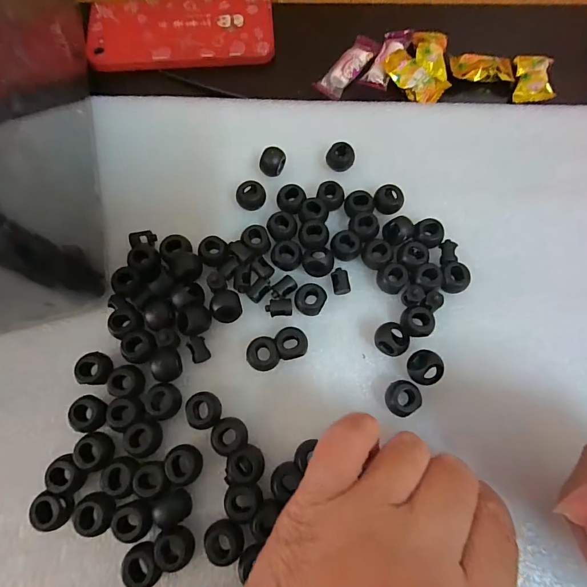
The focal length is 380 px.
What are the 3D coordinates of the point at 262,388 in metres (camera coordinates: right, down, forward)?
(-0.016, 0.051, 0.201)

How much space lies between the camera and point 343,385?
0.659 ft

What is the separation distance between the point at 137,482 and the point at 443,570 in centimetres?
13.3

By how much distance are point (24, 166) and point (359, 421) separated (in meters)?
0.236

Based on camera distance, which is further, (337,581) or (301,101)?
(301,101)

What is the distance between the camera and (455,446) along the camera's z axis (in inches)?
7.54

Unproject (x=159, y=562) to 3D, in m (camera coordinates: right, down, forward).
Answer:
(-0.059, 0.118, 0.165)

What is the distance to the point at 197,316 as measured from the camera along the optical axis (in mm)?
199

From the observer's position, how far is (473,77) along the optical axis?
273 millimetres

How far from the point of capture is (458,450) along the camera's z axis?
0.191 meters

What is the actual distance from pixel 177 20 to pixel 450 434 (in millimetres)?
344

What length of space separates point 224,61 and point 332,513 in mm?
297

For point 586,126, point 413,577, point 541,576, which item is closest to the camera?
point 413,577

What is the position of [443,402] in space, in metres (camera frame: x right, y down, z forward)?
(0.080, 0.058, 0.200)

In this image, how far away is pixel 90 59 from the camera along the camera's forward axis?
0.273m

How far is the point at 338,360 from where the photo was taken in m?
0.205

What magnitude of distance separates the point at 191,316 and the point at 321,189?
107 millimetres

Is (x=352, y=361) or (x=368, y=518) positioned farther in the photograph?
(x=352, y=361)

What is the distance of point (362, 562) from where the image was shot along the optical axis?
0.121 meters

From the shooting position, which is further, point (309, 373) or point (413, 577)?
point (309, 373)

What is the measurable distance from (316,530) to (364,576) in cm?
2.0

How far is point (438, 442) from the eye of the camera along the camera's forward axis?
0.627ft

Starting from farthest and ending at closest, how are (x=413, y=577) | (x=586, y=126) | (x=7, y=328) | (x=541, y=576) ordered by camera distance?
(x=586, y=126) > (x=7, y=328) > (x=541, y=576) > (x=413, y=577)
